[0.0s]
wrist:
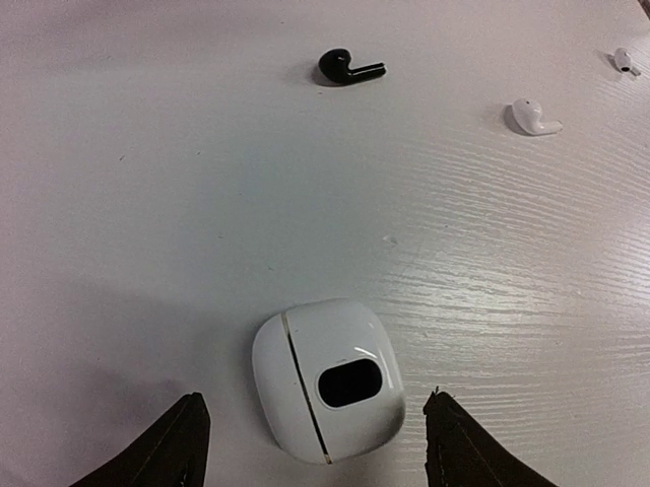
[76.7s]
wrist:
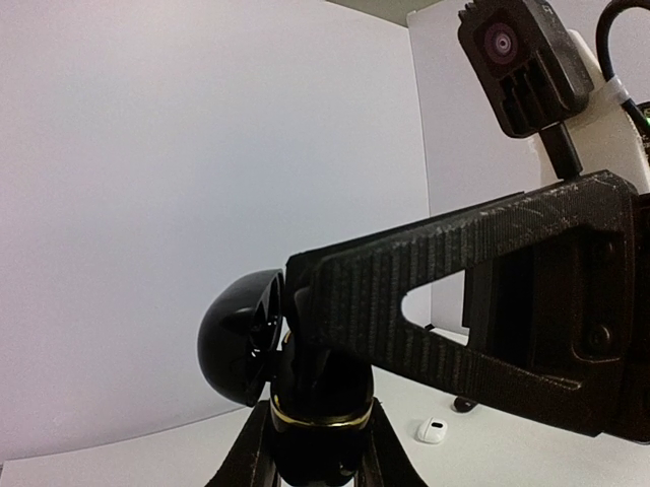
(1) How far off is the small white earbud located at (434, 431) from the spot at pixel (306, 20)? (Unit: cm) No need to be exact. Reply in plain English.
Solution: It comes to 87 cm.
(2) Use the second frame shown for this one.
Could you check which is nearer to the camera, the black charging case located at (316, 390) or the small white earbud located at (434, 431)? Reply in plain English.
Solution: Going with the black charging case.
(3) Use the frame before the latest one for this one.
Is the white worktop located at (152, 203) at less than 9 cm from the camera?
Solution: No.
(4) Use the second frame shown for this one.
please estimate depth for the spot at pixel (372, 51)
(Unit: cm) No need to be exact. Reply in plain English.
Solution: Roughly 82 cm.
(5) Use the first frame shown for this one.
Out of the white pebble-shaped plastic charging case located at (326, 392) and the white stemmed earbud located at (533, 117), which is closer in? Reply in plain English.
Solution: Looks like the white pebble-shaped plastic charging case.
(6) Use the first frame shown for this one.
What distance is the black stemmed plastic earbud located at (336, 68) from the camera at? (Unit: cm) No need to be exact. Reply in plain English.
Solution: Somewhere near 14 cm.
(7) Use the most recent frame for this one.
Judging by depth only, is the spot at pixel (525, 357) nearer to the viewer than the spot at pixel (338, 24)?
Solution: Yes.
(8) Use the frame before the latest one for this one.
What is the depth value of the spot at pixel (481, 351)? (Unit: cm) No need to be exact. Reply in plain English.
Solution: It's roughly 12 cm from the lens.
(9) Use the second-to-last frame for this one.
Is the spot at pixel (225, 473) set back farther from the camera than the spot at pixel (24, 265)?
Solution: No.
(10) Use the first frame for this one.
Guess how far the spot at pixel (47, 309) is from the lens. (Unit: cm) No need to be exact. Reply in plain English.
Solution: The camera is 12 cm from the spot at pixel (47, 309).
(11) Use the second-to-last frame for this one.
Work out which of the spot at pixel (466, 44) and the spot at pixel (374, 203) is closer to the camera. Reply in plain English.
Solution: Closer: the spot at pixel (374, 203)
